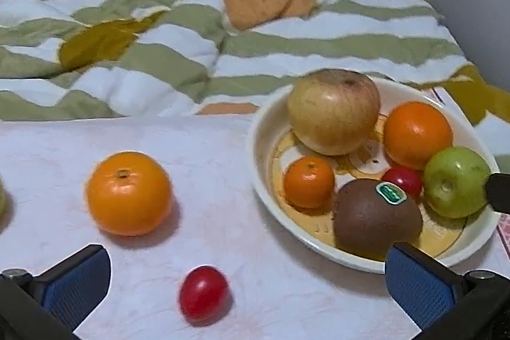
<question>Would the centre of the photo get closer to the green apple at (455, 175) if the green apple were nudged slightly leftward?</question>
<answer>yes</answer>
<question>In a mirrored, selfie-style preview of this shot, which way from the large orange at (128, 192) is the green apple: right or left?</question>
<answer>left</answer>
